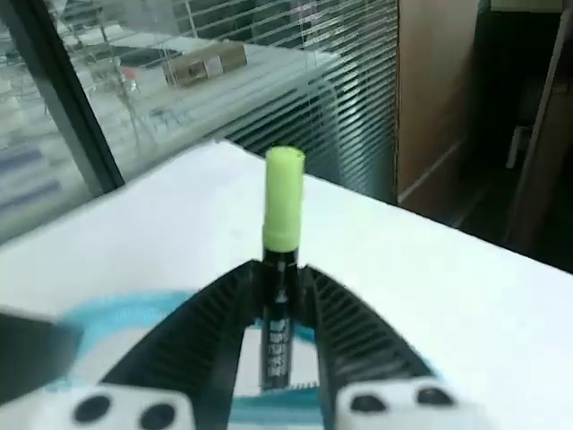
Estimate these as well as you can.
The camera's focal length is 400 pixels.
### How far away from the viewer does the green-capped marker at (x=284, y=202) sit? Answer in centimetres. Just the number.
12.5

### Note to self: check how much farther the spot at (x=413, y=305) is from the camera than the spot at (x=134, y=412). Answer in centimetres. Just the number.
28.3

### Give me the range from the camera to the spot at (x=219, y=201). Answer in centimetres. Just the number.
50.7

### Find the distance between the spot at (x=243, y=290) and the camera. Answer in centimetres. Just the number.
11.9

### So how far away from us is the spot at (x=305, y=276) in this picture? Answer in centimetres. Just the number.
12.7

